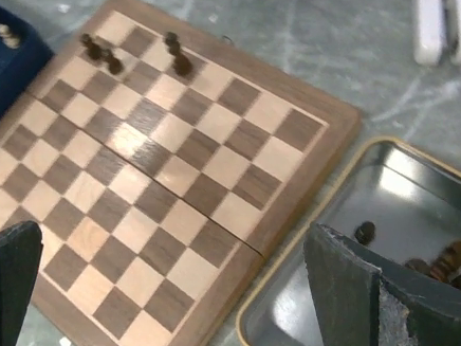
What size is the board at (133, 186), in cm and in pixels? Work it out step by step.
Physical span ≈ 28.8 cm
Endpoints: (41, 312), (235, 47)
Apparent span = √((235 − 41)² + (312 − 47)²) = 328 px
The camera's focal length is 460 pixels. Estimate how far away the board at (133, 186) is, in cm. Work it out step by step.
Depth = focal length × physical span / apparent span = 460 × 28.8 / 328 = 40.4 cm
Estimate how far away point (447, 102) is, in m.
0.39
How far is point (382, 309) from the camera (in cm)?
9.1
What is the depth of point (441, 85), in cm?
39.4
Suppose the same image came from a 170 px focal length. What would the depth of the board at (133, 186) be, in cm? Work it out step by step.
Depth = focal length × physical span / apparent span = 170 × 28.8 / 328 = 14.9 cm
